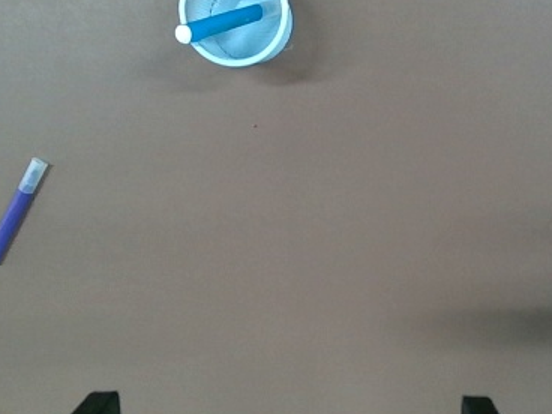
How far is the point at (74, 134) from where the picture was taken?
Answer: Roughly 61.8 centimeters from the viewpoint.
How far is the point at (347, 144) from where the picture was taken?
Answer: Roughly 59.0 centimeters from the viewpoint.
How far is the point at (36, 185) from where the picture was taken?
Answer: Roughly 63.2 centimeters from the viewpoint.
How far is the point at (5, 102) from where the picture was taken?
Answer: Roughly 61.9 centimeters from the viewpoint.
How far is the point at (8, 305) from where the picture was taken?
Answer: Roughly 66.8 centimeters from the viewpoint.
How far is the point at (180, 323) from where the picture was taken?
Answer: Roughly 65.1 centimeters from the viewpoint.
